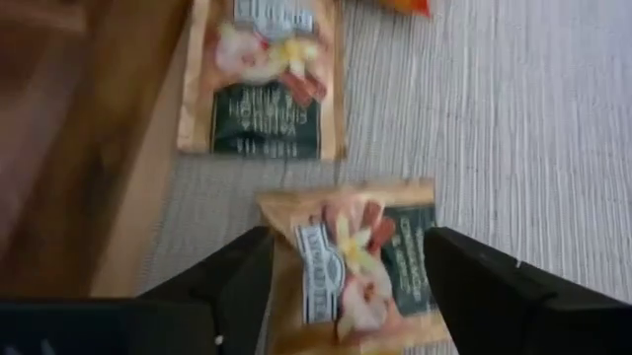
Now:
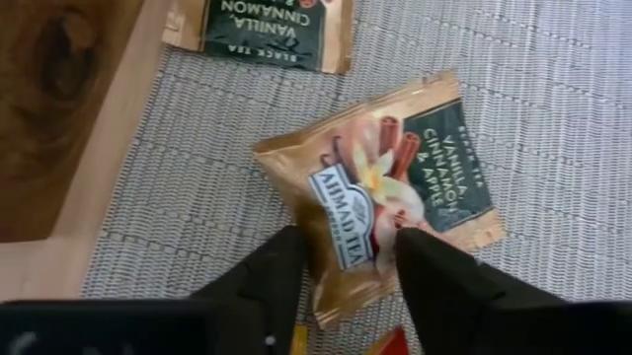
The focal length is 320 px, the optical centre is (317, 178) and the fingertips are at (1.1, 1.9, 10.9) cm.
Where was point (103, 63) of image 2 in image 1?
[125, 174]
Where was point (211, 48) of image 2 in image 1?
[220, 150]
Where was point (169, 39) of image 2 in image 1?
[181, 146]
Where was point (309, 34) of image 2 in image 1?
[307, 128]
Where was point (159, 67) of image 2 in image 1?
[172, 172]
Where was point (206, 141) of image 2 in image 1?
[219, 235]
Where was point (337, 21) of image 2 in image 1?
[330, 114]
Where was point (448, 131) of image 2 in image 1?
[421, 226]
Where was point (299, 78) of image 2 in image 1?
[300, 168]
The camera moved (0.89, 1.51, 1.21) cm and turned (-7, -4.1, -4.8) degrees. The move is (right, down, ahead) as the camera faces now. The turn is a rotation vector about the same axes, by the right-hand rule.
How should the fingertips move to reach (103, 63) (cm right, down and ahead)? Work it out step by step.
Match in image 1: (125, 174)
Lens distortion: small
Corrected for the turn = (125, 174) rotated by (7, 4.1, 4.8) degrees = (155, 121)
Shift in y = 121 − 63 = 58 px
Pixels from centre = 121 − 178 = -57 px
Depth = (focal length × move down − pixels from centre × move ahead) / shift = (320 × 1.51 − (-57) × 1.21) / 58 = (483.2 − (-68.97)) / 58 = 552.17 / 58 = 9.5 cm
Right of the camera ≈ -6.5 cm
Down from the camera ≈ -3.5 cm
From the fingertips = (right, down, depth) − fingertips = (-6.5, -3.5, 9.5) − (1.1, 1.9, 10.9) = (-7.6, -5.4, -1.4) cm
Would the fingertips close on that exact spot? no
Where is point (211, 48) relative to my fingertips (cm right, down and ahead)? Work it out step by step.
Match in image 1: (220, 150)
Lens distortion: small
Corrected for the turn = (220, 150) rotated by (7, 4.1, 4.8) degrees = (247, 104)
Shift in y = 104 − 48 = 56 px
Pixels from centre = 104 − 178 = -74 px
Depth = (focal length × move down − pixels from centre × move ahead) / shift = (320 × 1.51 − (-74) × 1.21) / 56 = (483.2 − (-89.54)) / 56 = 572.74 / 56 = 10.2 cm
Right of the camera = (x − centre x) × depth / focal length = (211 − 317) × 10.2 / 320 = -3.4 cm
Down from the camera = (y − centre y) × depth / focal length = (48 − 178) × 10.2 / 320 = -4.1 cm
From the fingertips = (right, down, depth) − fingertips = (-3.4, -4.1, 10.2) − (1.1, 1.9, 10.9) = (-4.5, -6.0, -0.7) cm
Would the fingertips close on that exact spot? no
